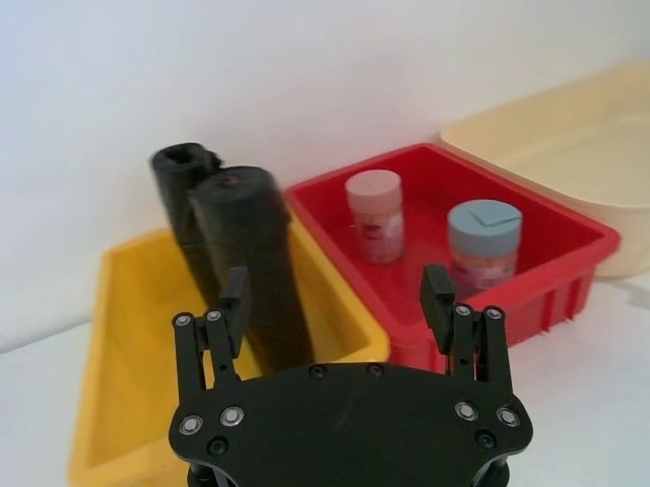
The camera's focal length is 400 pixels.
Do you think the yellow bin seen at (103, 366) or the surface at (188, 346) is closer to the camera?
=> surface at (188, 346)
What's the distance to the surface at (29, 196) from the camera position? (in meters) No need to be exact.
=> 0.33
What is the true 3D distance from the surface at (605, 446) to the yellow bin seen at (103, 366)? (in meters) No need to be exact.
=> 0.33
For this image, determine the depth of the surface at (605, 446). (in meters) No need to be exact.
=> 0.24
